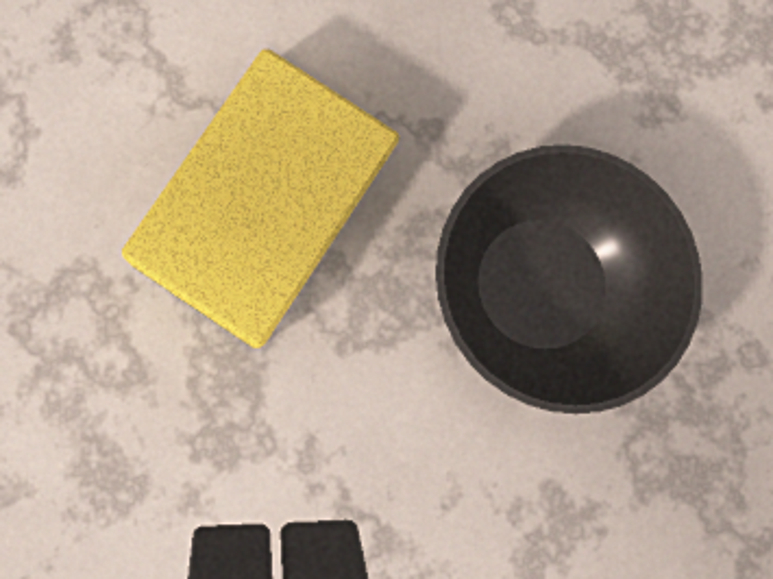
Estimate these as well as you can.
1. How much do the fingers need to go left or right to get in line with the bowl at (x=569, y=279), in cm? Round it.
From here, 12 cm right.
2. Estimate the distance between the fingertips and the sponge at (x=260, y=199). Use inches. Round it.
I estimate 10 in.
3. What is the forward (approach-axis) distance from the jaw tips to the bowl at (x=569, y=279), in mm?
About 266 mm.
